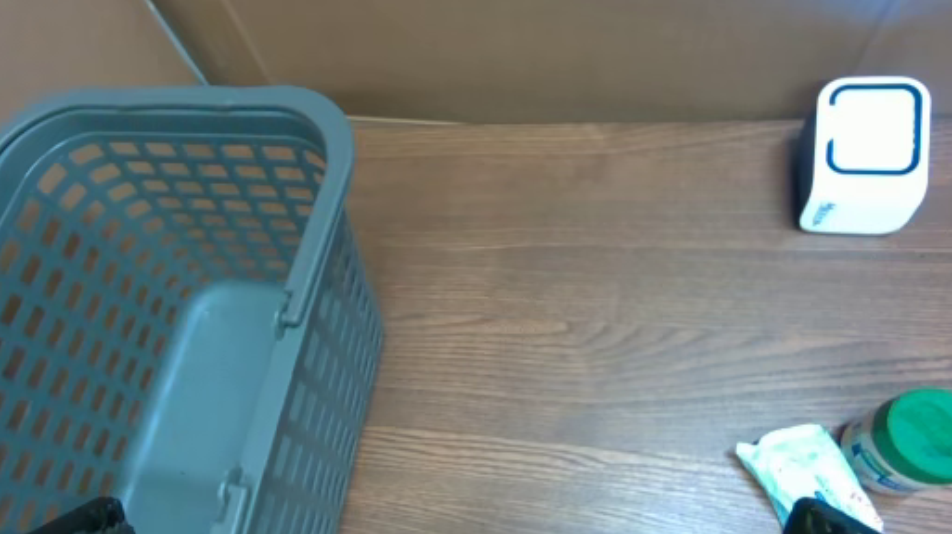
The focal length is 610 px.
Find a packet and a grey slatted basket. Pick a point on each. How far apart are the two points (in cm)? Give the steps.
Packet: pixel (798, 466), depth ≈ 48.2 cm
Grey slatted basket: pixel (125, 353), depth ≈ 58.9 cm
Offset in the image plane ≈ 60.2 cm
Depth offset = 58.9 − 48.2 = 10.7 cm
Straight-line distance = √(offset in the image plane² + depth offset²) = √(60.2² + 10.7²) = 61.1 cm
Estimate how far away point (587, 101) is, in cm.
69.2
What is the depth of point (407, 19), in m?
0.652
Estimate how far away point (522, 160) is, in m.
0.694
